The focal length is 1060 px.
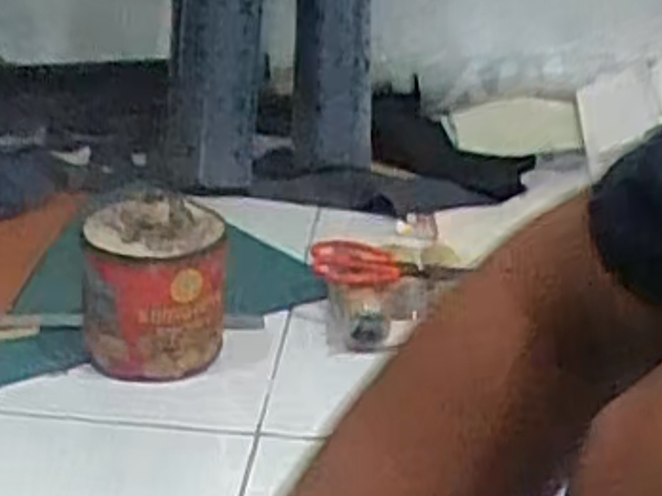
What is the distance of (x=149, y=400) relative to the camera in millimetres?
1060

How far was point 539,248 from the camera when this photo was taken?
1.336 feet

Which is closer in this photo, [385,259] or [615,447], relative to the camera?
[615,447]

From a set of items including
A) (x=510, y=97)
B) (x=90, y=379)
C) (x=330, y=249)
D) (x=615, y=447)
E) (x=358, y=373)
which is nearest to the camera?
(x=615, y=447)

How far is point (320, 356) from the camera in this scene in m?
1.217

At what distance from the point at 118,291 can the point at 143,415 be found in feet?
0.402

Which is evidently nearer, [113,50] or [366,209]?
[366,209]

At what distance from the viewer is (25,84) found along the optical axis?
6.041 feet

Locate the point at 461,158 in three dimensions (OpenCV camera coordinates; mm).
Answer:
(235, -161, 1920)

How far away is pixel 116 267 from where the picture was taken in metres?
1.023

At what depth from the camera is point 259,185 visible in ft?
5.442

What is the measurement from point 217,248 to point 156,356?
0.415 ft

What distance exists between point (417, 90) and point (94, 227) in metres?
1.491

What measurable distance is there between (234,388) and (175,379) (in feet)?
0.202

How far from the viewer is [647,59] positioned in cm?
225.8

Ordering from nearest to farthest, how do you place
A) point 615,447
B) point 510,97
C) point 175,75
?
point 615,447 → point 175,75 → point 510,97

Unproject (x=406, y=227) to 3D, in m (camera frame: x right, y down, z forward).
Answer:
(0.113, -0.032, 1.608)

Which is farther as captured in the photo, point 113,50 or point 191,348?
point 113,50

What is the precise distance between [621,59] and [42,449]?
160.2cm

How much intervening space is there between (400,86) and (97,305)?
57.18 inches

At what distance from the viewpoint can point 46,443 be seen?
3.209 feet

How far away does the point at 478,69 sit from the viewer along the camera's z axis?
2.275 m

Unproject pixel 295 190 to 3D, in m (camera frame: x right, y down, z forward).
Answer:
(-0.056, -0.091, 1.689)
